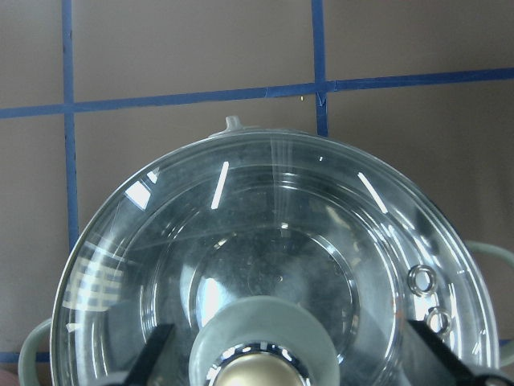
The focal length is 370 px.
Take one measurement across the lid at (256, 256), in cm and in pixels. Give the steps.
Actual size ≈ 21.8 cm
Edges: (70, 256), (469, 256)
Size in the image = 469 - 70 = 399 px
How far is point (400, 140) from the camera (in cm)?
33.0
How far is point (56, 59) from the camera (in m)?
0.360
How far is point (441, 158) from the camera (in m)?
0.327
